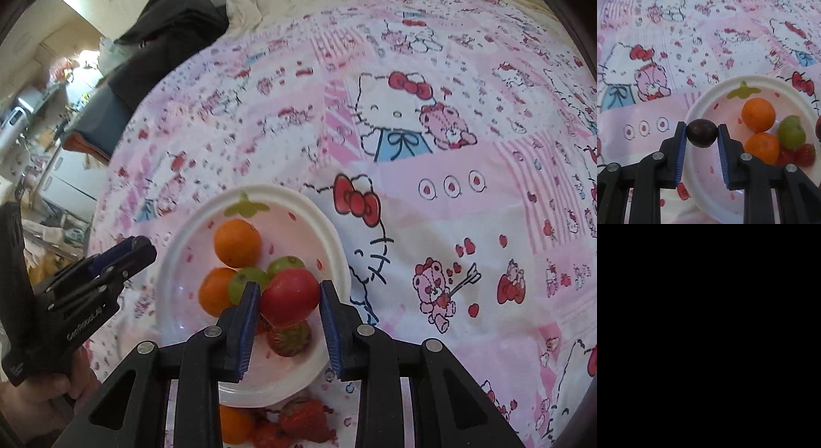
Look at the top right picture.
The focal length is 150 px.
Between the dark purple plum seen at 702,133 and the green fruit seen at 791,132, what's closest to the camera? -> The dark purple plum.
which of the white plate seen at 820,160 and the cloth seen at 626,54 does the camera see from farther away -> The cloth.
Could you tell me how far apart the cloth seen at 626,54 and the green fruit seen at 791,132 really are? Roughly is fine. -> 26 cm.
